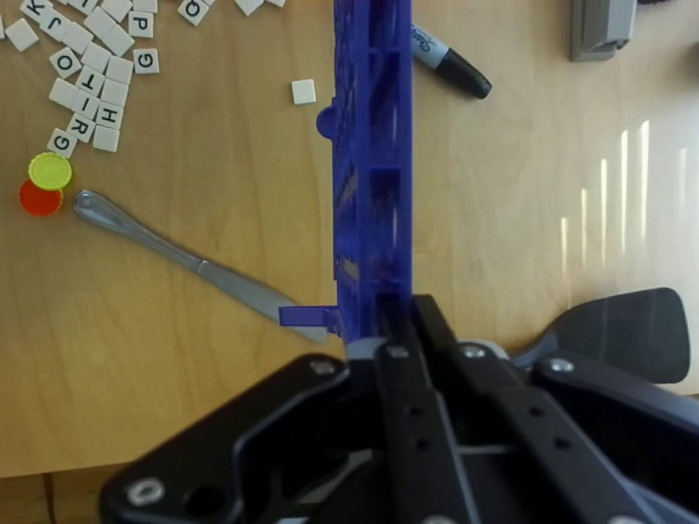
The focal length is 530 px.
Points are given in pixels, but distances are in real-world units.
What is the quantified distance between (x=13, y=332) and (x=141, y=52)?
26.8 cm

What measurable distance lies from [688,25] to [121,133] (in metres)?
0.52

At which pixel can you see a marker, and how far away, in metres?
(459, 73), 0.469 metres

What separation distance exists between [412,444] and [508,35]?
476mm

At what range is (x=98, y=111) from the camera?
17.05 inches

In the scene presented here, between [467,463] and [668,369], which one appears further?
[668,369]

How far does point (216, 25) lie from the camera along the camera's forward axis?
43.9 cm

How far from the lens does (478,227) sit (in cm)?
51.3

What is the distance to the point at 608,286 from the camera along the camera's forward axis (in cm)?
54.8

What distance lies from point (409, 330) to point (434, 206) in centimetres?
37.0

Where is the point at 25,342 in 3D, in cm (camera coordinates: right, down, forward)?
(-28.9, 7.2, 45.8)

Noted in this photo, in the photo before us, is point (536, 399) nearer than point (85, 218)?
Yes

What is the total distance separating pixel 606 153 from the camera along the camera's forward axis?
1.710 ft

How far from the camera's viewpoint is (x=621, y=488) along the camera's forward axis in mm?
78

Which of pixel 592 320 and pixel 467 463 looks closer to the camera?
pixel 467 463

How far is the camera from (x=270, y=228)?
1.567 ft

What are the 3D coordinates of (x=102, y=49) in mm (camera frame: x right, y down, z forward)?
(-202, -174, 425)

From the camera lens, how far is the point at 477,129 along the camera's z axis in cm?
49.5
